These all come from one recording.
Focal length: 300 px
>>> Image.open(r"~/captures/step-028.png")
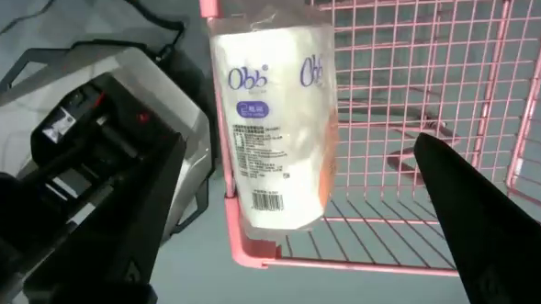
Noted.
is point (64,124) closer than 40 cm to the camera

no

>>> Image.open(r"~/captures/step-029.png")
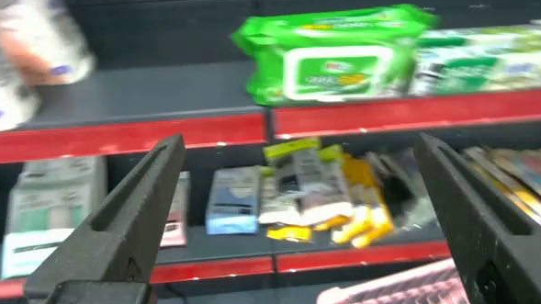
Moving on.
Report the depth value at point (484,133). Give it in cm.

about 83.5 cm

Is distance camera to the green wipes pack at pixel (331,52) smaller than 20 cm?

no

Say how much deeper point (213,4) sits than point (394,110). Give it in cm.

about 20.0 cm

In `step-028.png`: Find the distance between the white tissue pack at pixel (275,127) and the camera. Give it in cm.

about 21.9 cm

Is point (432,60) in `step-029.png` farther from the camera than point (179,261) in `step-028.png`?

no

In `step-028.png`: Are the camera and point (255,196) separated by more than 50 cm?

no

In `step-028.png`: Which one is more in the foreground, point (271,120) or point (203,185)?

point (271,120)

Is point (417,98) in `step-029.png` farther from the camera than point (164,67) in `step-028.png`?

no

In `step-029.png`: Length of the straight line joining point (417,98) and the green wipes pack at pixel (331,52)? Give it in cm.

about 14.4 cm

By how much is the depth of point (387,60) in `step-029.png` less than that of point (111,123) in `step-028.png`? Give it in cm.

46.5 cm

